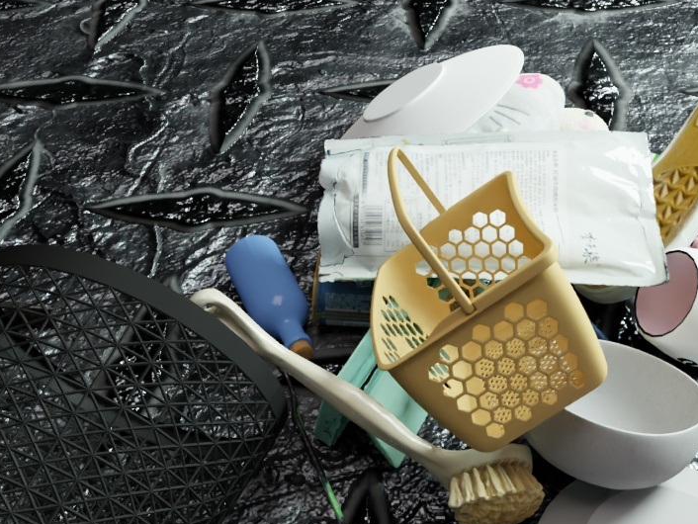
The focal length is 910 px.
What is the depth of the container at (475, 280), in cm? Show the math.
Opposite edges: (498, 174), (498, 449)
Actual size ≈ 17.8 cm
Apparent size = 449 - 174 = 275 px
Depth = focal length · actual size / apparent size = 910 · 17.8 / 275 = 58.9 cm
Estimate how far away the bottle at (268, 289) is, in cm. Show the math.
Opposite edges: (241, 238), (307, 358)
Actual size ≈ 11.4 cm
Apparent size = √((307 - 241)² + (358 - 238)²) = 137 px
Depth = focal length · actual size / apparent size = 910 · 11.4 / 137 = 75.7 cm
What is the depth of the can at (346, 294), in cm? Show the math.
Opposite edges: (317, 254), (317, 326)
Actual size ≈ 6.1 cm
Apparent size = 326 - 254 = 72 px
Depth = focal length · actual size / apparent size = 910 · 6.1 / 72 = 77.1 cm
